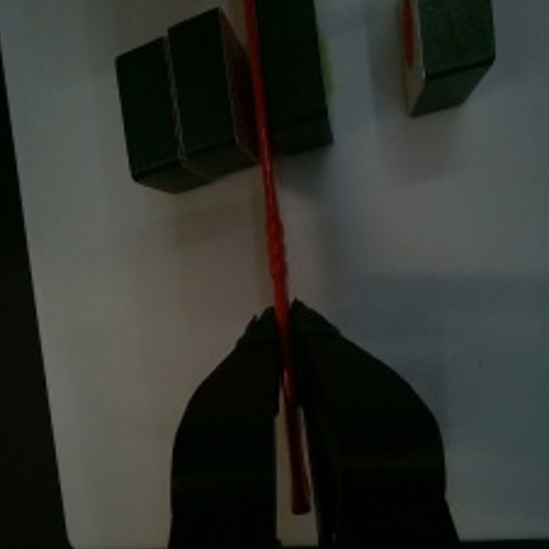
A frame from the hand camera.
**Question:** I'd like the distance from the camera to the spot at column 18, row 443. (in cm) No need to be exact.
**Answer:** Around 21cm

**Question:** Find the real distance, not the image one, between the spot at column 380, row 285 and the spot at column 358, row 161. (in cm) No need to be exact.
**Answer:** Around 4cm

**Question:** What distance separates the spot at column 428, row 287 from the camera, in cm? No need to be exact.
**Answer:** Around 15cm

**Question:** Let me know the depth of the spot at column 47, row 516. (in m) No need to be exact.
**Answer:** Around 0.20m

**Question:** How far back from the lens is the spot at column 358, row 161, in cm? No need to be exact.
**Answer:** Around 16cm

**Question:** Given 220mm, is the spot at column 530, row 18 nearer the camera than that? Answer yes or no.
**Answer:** Yes

